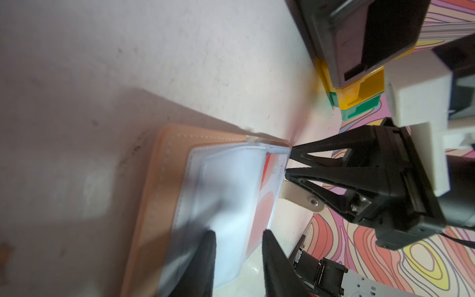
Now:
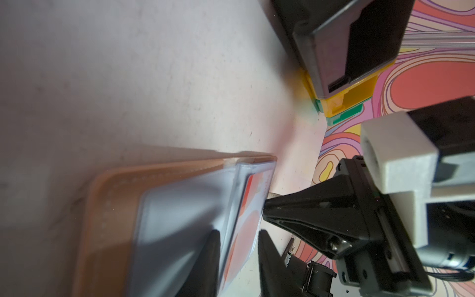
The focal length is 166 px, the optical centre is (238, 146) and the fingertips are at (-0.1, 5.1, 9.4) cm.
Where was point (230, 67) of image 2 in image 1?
[253, 49]
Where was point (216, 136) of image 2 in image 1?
[239, 113]
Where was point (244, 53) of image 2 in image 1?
[265, 38]
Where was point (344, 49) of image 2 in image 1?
[360, 34]
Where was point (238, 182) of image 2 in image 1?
[258, 158]
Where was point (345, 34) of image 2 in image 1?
[362, 17]
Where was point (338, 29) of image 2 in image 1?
[356, 11]
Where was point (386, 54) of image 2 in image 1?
[405, 40]
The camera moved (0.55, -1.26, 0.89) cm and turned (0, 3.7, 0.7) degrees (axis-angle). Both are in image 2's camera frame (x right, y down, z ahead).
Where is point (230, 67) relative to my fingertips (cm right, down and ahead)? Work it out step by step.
Same point in image 1: (253, 49)
Lens distortion: small, but non-square pixels can throw off triangulation
Estimated depth ≈ 7.8 cm
Right of the camera ≈ -0.4 cm
Down from the camera ≈ -3.4 cm
From the fingertips = (right, down, depth) - fingertips = (-0.4, -3.4, 7.8) - (-0.1, 5.1, 9.4) = (-0.3, -8.5, -1.6) cm
Would closing now pinch that exact spot? no
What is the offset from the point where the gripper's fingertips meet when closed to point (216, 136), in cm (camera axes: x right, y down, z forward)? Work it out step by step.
Same point in image 1: (239, 113)
Lens distortion: small, but non-square pixels can throw off triangulation
Estimated depth ≈ 8.4 cm
Right of the camera = (x - centre x) * depth / focal length = (216 - 238) * 8.4 / 166 = -1.1 cm
Down from the camera = (y - centre y) * depth / focal length = (136 - 146) * 8.4 / 166 = -0.5 cm
From the fingertips = (right, down, depth) - fingertips = (-1.1, -0.5, 8.4) - (-0.1, 5.1, 9.4) = (-1.0, -5.6, -1.0) cm
Would closing now pinch that exact spot? no
